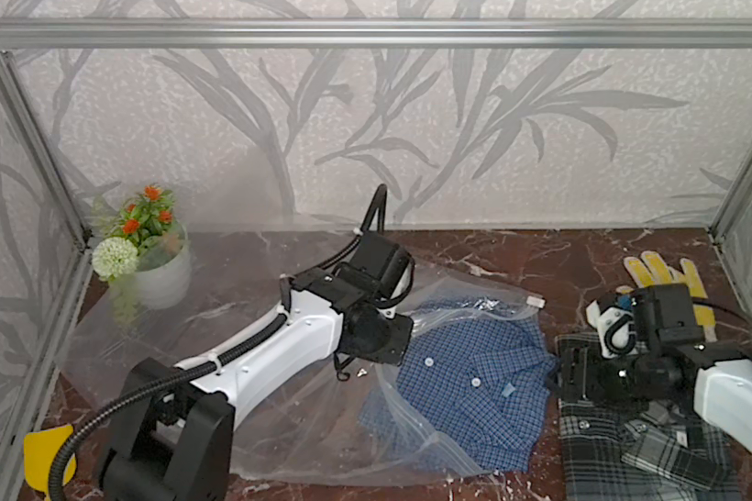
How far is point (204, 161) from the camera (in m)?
1.159
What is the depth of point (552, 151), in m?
1.155
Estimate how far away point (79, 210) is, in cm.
119.5
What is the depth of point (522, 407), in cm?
97.8
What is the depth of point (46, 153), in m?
1.104
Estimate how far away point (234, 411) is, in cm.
51.7
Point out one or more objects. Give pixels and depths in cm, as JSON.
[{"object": "potted artificial flower plant", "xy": [147, 261], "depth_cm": 100.7}]
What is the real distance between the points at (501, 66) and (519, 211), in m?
0.307
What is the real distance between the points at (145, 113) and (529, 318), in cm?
68.7
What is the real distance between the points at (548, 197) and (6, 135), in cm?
90.9
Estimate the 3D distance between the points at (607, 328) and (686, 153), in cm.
48.7
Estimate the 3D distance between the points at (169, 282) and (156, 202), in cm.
12.3
